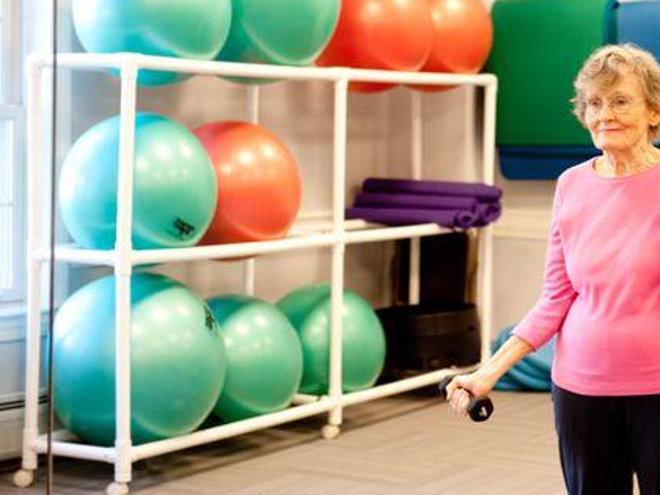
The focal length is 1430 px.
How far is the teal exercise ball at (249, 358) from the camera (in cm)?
405.9
